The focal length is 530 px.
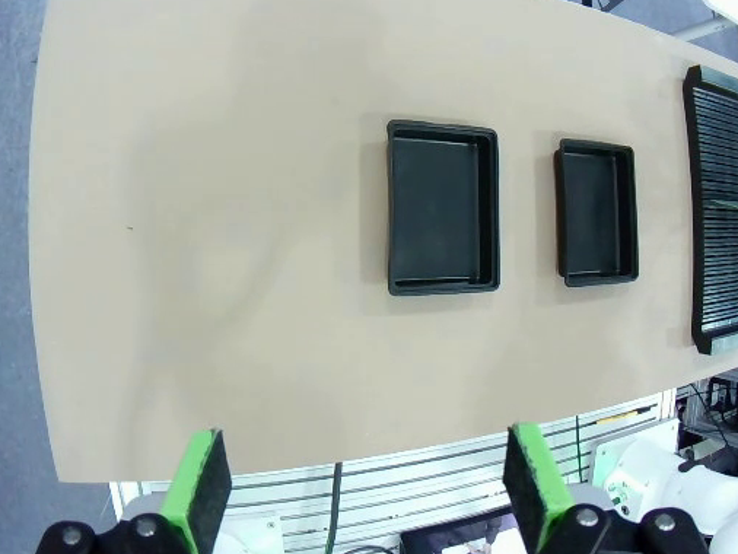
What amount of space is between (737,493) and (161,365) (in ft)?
2.89

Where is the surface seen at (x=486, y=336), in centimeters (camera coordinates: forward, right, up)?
(63.6, 14.5, -7.3)

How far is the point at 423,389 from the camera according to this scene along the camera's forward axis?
61.3 centimetres

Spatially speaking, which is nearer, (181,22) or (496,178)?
(181,22)

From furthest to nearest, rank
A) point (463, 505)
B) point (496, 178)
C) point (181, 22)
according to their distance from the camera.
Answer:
point (463, 505), point (496, 178), point (181, 22)

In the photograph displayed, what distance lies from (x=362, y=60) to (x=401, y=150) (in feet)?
0.37

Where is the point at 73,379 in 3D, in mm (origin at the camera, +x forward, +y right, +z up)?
(485, -310, -108)

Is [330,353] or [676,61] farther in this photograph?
[676,61]

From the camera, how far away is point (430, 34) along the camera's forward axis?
586 mm

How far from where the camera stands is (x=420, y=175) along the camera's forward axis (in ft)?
1.95

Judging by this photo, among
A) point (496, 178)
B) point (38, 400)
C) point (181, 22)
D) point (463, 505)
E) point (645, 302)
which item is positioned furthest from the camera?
point (38, 400)

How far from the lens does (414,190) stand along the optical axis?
592 mm

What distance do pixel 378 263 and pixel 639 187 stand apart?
1.409ft

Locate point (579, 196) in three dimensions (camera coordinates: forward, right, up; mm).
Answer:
(669, 286, 110)

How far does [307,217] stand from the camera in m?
0.56

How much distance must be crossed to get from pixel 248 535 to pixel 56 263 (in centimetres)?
46.6

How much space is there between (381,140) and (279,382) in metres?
0.29

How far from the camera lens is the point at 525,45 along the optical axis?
62.9 centimetres

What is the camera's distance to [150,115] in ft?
1.62

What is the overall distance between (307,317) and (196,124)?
236mm

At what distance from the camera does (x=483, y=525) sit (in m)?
0.79

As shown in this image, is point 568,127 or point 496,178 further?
point 568,127

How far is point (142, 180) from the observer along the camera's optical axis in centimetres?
49.6
